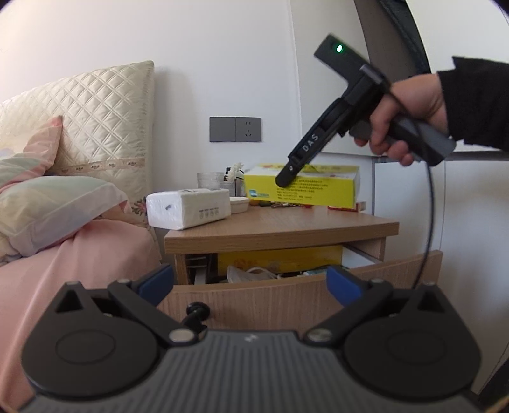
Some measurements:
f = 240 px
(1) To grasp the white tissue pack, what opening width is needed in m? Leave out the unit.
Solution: 0.057
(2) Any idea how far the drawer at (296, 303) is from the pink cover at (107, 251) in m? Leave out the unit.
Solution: 0.306
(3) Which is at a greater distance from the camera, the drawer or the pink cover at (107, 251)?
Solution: pink cover
